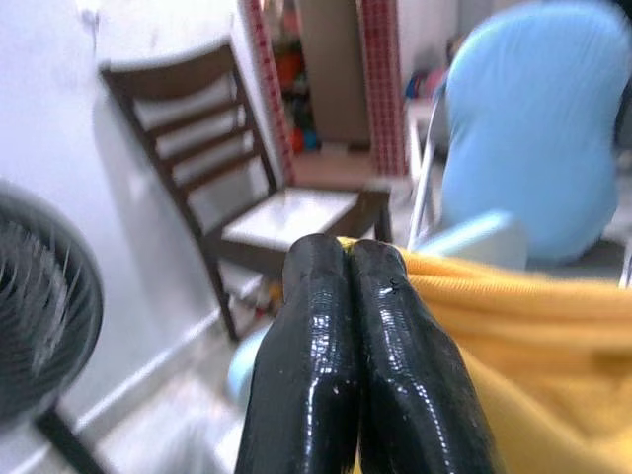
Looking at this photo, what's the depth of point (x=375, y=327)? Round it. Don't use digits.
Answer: six centimetres
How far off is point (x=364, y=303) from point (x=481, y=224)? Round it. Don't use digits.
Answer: forty-three centimetres
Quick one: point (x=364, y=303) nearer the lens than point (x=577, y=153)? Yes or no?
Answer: yes
